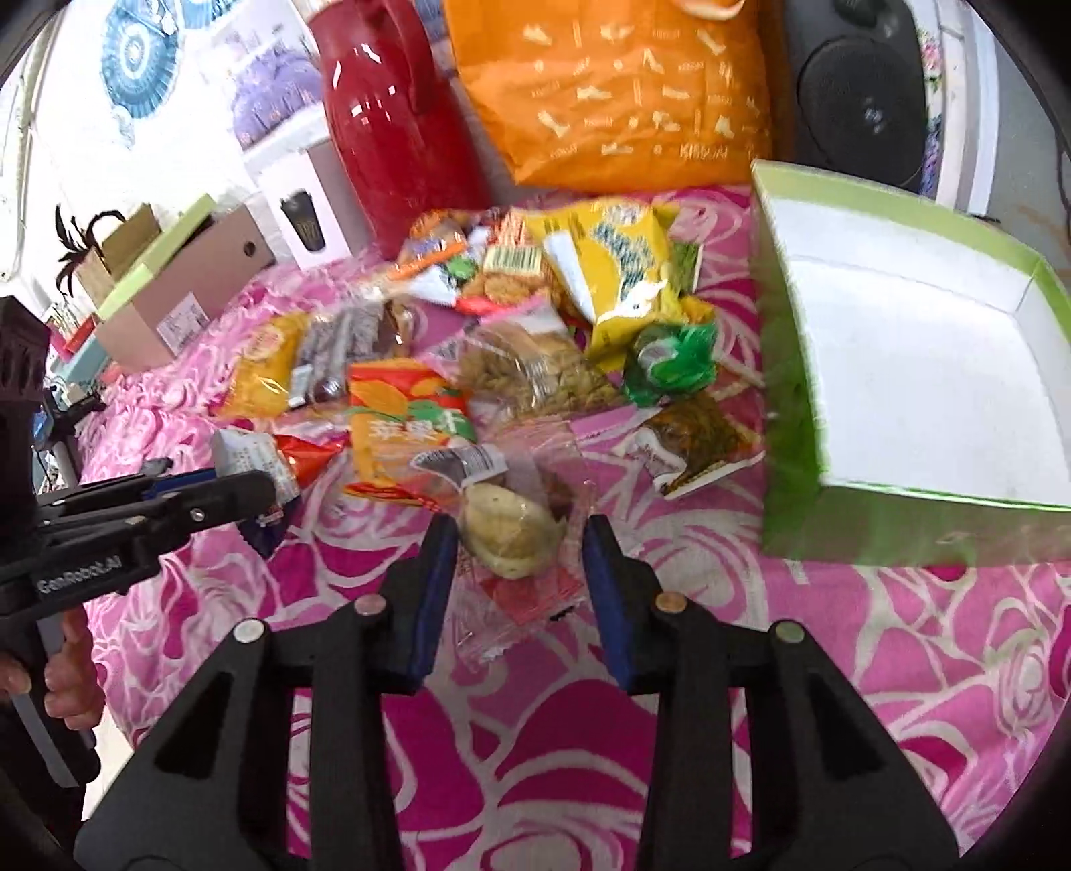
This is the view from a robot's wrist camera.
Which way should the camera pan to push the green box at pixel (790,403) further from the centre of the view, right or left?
left
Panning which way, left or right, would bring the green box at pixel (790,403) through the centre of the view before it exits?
right
